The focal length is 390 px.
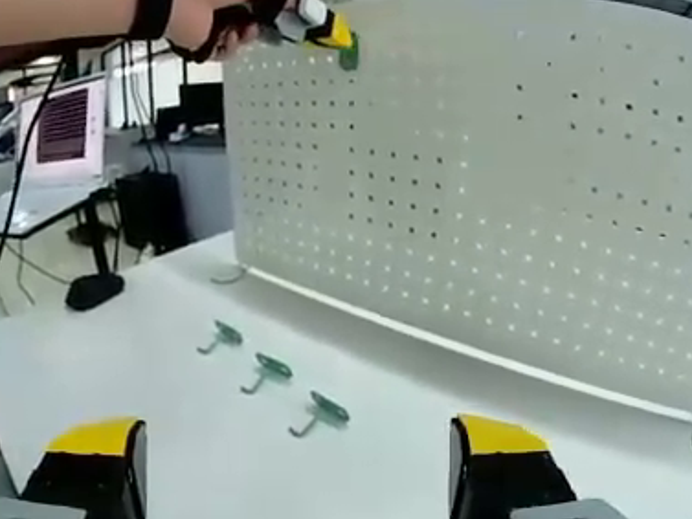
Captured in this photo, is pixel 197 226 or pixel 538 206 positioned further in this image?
pixel 197 226

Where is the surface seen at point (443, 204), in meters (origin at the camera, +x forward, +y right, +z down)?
(0.379, 0.098, -0.054)

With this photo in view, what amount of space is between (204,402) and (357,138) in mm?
314

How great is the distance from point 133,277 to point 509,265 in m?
0.54

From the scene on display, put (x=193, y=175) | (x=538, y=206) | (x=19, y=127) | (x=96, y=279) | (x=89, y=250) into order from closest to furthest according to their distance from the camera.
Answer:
(x=538, y=206), (x=96, y=279), (x=19, y=127), (x=193, y=175), (x=89, y=250)

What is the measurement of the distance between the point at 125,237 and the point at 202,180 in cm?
87.3

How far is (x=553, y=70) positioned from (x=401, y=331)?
0.33 m

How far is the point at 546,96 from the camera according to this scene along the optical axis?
28.4 centimetres

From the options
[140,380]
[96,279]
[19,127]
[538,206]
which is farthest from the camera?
[19,127]

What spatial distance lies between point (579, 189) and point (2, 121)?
551.4 centimetres

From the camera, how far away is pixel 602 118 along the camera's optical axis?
0.855ft

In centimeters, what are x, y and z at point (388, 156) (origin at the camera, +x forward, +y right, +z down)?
(39.5, 4.5, -10.7)

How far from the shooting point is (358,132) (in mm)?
403

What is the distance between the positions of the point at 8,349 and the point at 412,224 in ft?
1.72

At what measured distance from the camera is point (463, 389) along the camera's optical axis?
362mm

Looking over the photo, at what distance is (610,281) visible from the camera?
0.30 metres

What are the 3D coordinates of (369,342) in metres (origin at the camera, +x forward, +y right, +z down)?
(0.439, 0.028, 0.095)

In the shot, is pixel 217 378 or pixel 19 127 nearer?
pixel 217 378

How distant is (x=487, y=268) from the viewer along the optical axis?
372mm

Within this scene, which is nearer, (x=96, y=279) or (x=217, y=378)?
(x=217, y=378)

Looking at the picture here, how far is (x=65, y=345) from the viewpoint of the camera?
0.38 m

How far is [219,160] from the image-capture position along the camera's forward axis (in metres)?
2.21

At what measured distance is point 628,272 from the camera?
28.8cm
